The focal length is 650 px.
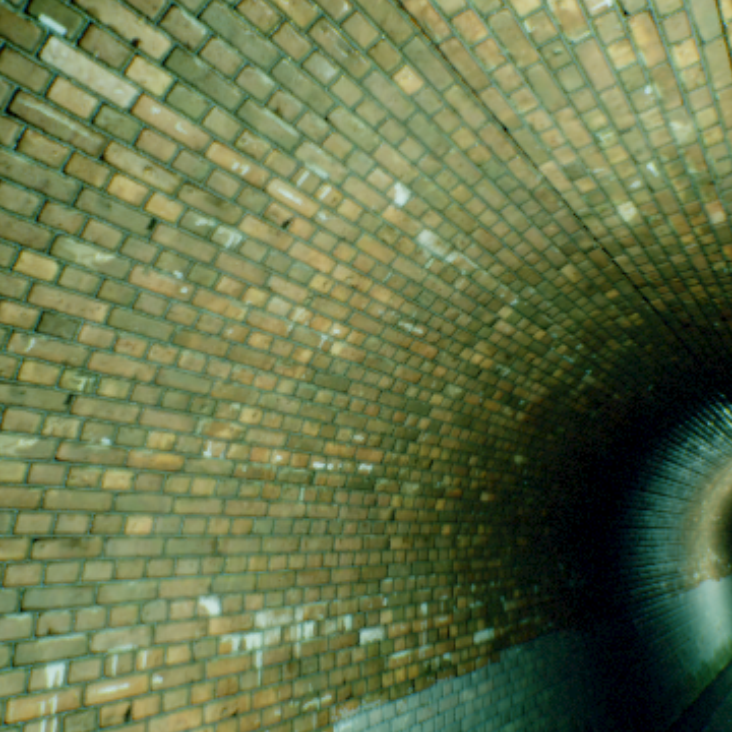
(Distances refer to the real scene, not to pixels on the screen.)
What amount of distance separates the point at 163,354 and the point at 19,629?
114cm

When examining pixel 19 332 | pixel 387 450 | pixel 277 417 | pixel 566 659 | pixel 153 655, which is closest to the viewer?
pixel 19 332

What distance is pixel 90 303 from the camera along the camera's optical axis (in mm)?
2381

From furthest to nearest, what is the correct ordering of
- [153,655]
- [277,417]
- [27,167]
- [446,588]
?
[446,588] → [277,417] → [153,655] → [27,167]

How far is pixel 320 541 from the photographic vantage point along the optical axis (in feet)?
12.5

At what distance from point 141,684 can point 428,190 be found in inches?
98.9

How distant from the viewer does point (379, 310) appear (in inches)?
138

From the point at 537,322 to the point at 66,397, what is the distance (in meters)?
3.22

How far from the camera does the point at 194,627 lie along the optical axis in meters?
3.03

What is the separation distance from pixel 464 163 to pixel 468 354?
1676 millimetres

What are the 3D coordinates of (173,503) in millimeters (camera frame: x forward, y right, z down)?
(2946, -875, 620)

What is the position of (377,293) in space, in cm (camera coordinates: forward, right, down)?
(341, 5, -38)

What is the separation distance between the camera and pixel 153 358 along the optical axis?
2.68 meters

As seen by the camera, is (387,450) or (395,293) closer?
(395,293)

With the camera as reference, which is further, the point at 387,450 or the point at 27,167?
the point at 387,450

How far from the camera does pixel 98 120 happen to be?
204 centimetres

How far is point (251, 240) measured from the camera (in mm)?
2704

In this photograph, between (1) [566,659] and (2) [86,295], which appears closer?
(2) [86,295]

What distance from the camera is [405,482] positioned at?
4496 millimetres

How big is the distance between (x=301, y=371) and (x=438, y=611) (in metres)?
2.50

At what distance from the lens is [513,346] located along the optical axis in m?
4.68

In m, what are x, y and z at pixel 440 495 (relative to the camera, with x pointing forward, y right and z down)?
(4.91, 0.55, 0.96)

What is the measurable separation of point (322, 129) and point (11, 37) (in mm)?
1094
